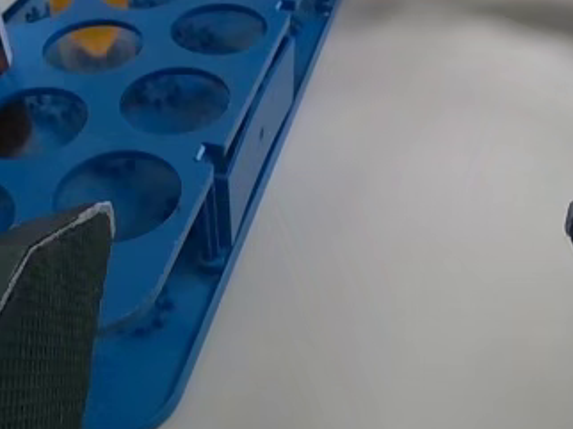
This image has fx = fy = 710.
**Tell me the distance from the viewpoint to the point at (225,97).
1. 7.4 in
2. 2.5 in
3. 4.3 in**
1. 7.4 in

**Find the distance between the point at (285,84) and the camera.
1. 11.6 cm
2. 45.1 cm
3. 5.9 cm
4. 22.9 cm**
4. 22.9 cm

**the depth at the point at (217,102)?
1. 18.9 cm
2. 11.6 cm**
1. 18.9 cm

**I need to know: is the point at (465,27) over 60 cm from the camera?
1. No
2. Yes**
1. No

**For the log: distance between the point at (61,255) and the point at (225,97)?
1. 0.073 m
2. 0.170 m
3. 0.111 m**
3. 0.111 m

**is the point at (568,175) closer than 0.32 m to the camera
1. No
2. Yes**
2. Yes

